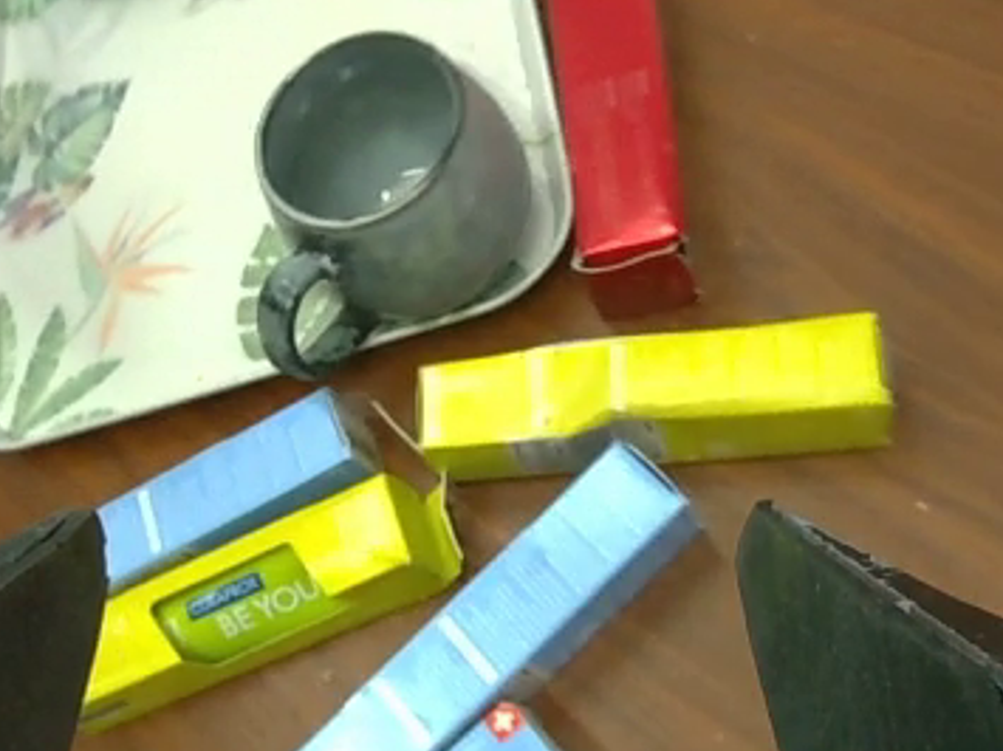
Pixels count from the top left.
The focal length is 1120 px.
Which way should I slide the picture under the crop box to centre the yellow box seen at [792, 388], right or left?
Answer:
left
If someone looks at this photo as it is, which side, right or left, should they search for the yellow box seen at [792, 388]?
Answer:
right
